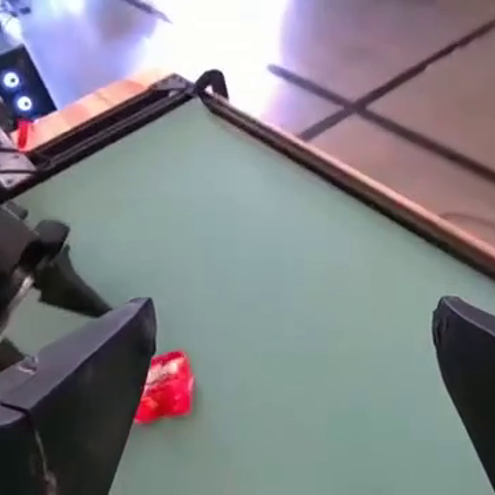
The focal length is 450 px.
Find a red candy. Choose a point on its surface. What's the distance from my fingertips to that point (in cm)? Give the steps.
Where the fingertips would meet: pixel (303, 324), depth ≈ 10.9 cm
Red candy: pixel (165, 385), depth ≈ 41.3 cm
Forward = object depth - fingertip depth = 41.3 - 10.9 = 30.4 cm
Right of the fingertips ≈ -9.8 cm
Down from the fingertips ≈ 10.9 cm
Distance = √(forward² + right² + down²) = √(30.4² + (-9.8)² + 10.9²) = 33.7 cm
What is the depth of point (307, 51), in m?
2.845
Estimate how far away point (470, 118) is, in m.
2.178
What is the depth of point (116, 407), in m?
0.083
